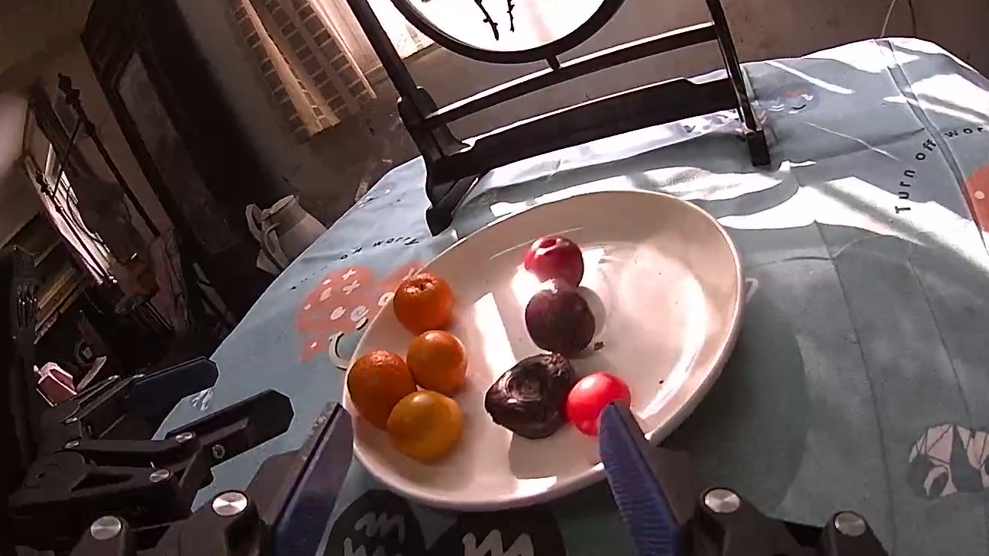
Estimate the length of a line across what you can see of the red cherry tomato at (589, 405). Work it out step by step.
Physical span ≈ 2.9 cm
Edges: (572, 422), (619, 378)
Span in the image = √((619 - 572)² + (422 - 378)²) = 64 px
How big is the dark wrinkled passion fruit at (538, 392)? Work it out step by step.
Physical span ≈ 4.6 cm
Edges: (504, 427), (569, 362)
Span in the image = √((569 - 504)² + (427 - 362)²) = 92 px
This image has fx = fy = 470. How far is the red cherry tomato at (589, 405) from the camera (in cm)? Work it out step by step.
Distance from the camera = focal length · physical span / span in the image = 470 · 2.9 / 64 = 21.3 cm
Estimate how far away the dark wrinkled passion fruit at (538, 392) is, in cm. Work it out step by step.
Distance from the camera = focal length · physical span / span in the image = 470 · 4.6 / 92 = 23.5 cm
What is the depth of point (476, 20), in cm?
43.1
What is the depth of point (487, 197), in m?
0.513
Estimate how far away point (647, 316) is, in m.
0.262
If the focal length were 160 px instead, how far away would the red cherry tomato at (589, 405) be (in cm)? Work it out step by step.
Distance from the camera = focal length · physical span / span in the image = 160 · 2.9 / 64 = 7.2 cm
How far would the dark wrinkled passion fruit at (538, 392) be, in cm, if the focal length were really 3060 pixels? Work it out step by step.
Distance from the camera = focal length · physical span / span in the image = 3060 · 4.6 / 92 = 153.0 cm
